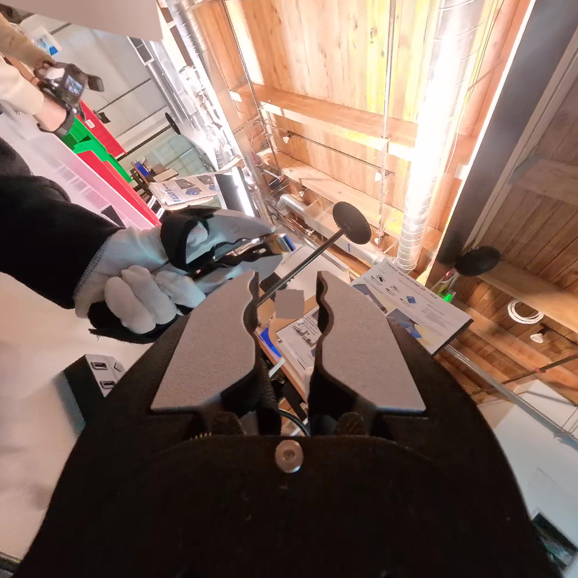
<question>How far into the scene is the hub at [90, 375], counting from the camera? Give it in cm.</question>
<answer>22.3 centimeters.</answer>
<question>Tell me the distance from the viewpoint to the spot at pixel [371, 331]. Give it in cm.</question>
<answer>8.7 centimeters.</answer>
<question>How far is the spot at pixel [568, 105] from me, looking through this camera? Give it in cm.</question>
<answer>171.3 centimeters.</answer>
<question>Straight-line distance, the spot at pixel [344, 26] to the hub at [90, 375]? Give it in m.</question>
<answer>3.748 meters.</answer>
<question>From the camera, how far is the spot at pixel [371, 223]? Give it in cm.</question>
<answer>377.6 centimeters.</answer>
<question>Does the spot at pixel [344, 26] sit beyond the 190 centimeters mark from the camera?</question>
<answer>Yep.</answer>
